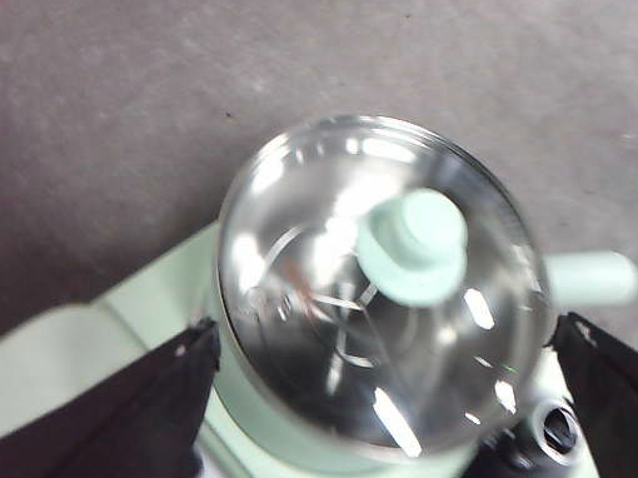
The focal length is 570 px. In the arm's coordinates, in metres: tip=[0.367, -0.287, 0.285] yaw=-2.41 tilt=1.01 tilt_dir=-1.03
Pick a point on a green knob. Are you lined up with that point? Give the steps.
Green knob: pixel (412, 245)
Spot straight below the gripper: (307, 451)
Gap right in the image ≈ 0.028 m
Gap up in the image ≈ 0.067 m
Image right, in the arm's axes = (cos(yaw), sin(yaw)) = (cos(-2.41), sin(-2.41)) = (-0.744, -0.668)
Image up, in the arm's axes = (-sin(yaw), cos(yaw)) = (0.668, -0.744)
Move = gap right × image right + gap up × image up = 0.028 × (-0.744, -0.668) + 0.067 × (0.668, -0.744) = (0.024, -0.069) m
Target = tip + move = (0.367, -0.287) + (0.024, -0.069) = (0.391, -0.356) m
Length of the move = √(0.024² + (-0.069)²) = 0.073 m
Lined up (within 0.02 m)? 0.073 ≥ 0.02, so no
